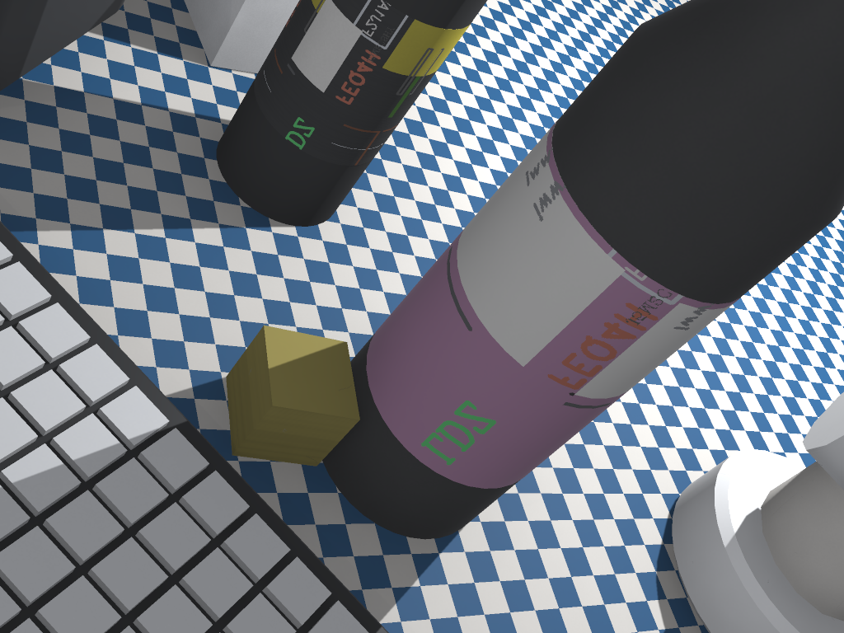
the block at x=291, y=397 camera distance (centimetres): 34
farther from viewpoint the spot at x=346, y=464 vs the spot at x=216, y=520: spot at x=346, y=464
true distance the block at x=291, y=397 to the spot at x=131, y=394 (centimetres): 5
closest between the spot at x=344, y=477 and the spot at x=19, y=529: spot at x=19, y=529
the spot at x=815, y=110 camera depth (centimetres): 25
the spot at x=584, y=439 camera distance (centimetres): 47
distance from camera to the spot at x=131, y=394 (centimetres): 33
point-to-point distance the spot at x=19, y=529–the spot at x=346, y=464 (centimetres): 12
